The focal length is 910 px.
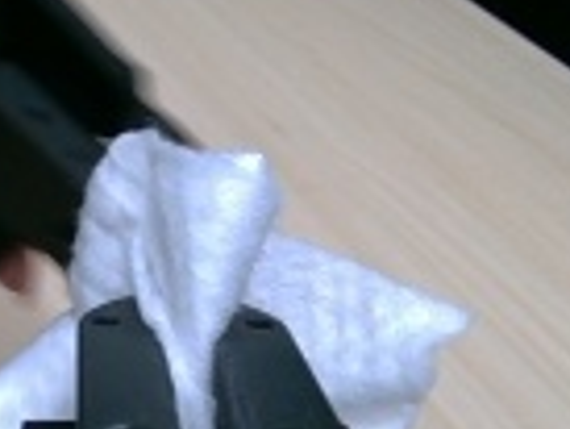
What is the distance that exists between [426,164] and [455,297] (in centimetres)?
9.9

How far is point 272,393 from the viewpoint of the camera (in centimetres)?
8.1

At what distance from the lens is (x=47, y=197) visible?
14.7 cm

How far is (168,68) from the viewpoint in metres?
0.460

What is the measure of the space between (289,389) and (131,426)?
0.052 ft

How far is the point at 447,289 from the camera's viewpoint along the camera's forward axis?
0.386 m

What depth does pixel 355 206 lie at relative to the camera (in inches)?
16.27

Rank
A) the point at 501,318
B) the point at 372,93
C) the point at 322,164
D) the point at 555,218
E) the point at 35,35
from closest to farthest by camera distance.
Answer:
the point at 35,35 → the point at 501,318 → the point at 322,164 → the point at 555,218 → the point at 372,93

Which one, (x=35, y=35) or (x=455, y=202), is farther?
(x=455, y=202)

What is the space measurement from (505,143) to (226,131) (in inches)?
6.38

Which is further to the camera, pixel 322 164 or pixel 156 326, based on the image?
pixel 322 164

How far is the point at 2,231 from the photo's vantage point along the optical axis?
0.172 m

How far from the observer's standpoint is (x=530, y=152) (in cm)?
51.6

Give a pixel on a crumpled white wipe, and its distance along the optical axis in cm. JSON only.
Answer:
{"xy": [201, 247], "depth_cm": 9.5}

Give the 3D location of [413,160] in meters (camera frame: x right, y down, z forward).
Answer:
(0.059, -0.025, 0.466)

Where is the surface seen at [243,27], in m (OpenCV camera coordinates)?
(-0.026, -0.105, 0.528)

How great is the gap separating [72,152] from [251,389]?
0.262 feet

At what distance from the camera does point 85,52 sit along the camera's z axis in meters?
0.161
